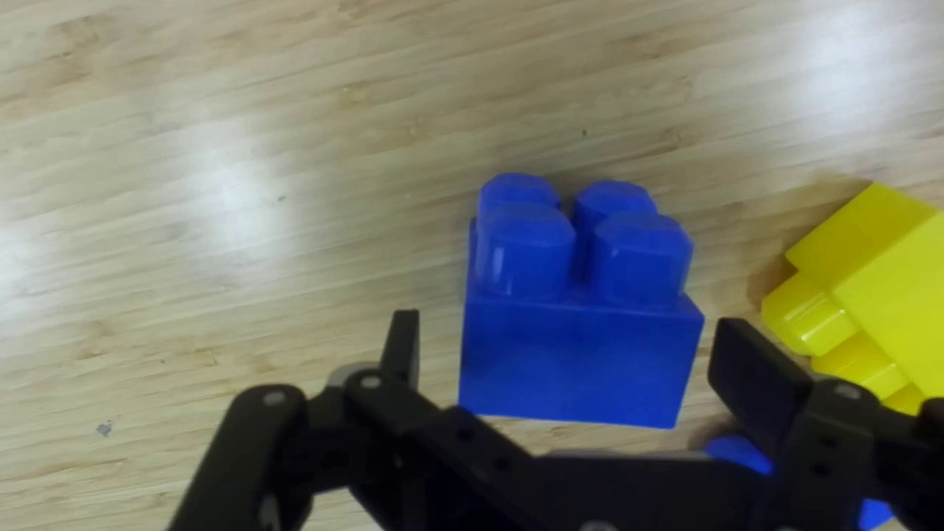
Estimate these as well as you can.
Q1. the square blue block broader than 0.03m
A1. Yes.

Q2. What's the 3D distance the table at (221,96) to the square blue block at (580,362)?
A2. ~0.144m.

